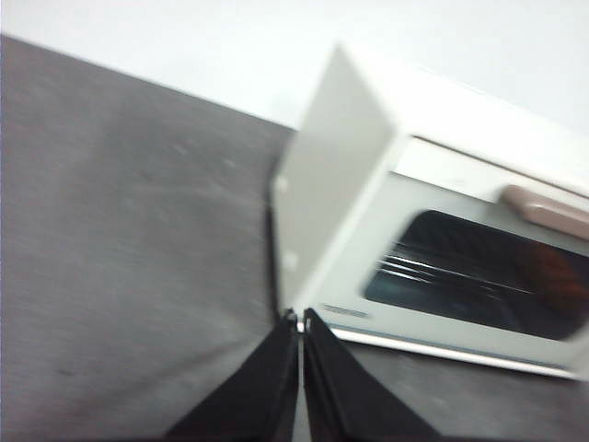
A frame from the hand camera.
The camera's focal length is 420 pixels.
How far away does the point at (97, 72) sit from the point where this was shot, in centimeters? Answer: 61.6 cm
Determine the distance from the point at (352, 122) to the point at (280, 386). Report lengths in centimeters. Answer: 24.0 cm
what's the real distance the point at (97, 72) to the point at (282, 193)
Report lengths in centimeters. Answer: 38.7 cm
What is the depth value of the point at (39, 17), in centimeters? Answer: 58.8 cm
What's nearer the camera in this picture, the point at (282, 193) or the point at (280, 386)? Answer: the point at (280, 386)
